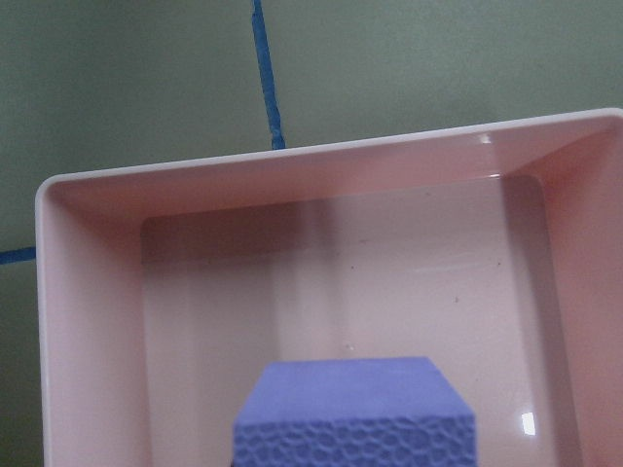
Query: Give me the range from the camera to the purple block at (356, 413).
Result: 5.2 inches or so.
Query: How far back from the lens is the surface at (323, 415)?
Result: Maybe 5.1 inches.
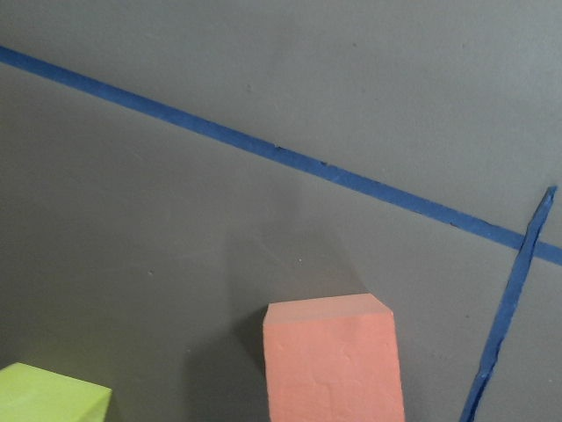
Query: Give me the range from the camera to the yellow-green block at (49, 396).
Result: 8.8 inches or so.
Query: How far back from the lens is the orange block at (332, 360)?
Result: Maybe 7.3 inches.
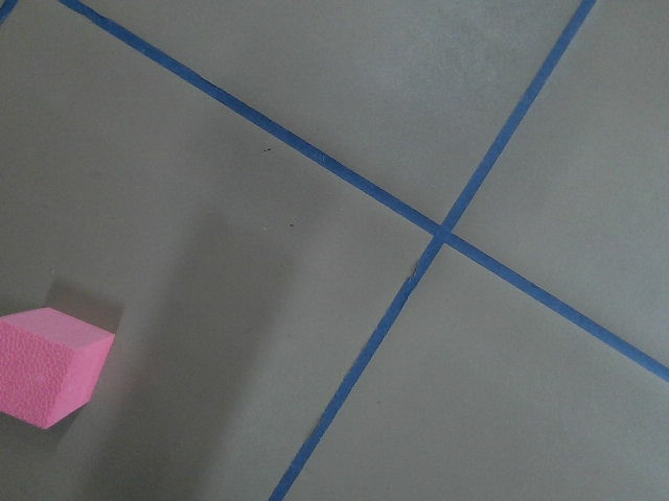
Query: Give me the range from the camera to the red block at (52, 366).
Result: 13.1 inches or so.
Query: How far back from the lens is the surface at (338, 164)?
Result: Maybe 15.6 inches.
